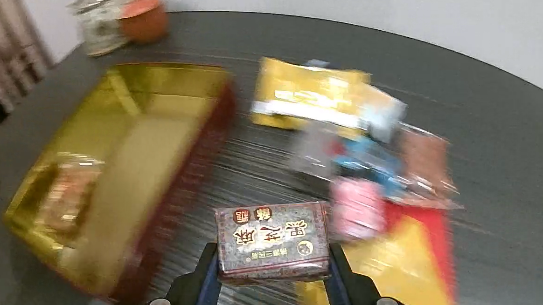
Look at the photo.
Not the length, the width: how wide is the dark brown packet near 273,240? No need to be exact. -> 3 centimeters
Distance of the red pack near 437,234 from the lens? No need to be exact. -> 19 centimeters
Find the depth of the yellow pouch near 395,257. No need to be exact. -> 17 centimeters
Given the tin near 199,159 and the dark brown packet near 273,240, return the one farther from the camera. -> the tin
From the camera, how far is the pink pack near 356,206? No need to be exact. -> 20 centimeters
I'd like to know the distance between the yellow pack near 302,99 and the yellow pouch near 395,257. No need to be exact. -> 16 centimeters
